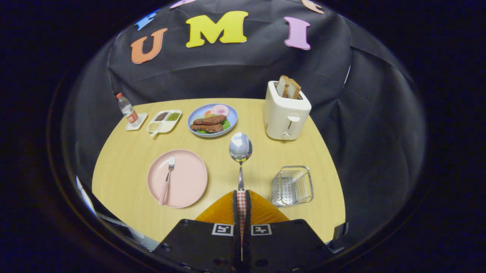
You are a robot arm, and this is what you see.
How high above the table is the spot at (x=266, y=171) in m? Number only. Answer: 0.000
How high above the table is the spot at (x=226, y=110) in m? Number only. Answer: 0.030
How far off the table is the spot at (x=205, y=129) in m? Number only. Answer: 0.034
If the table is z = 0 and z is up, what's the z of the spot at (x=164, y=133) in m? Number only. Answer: 0.000
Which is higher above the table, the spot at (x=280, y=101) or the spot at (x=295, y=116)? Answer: spot at (x=280, y=101)
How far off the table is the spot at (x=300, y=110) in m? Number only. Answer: 0.155
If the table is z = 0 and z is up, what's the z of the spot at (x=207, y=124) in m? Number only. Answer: 0.039
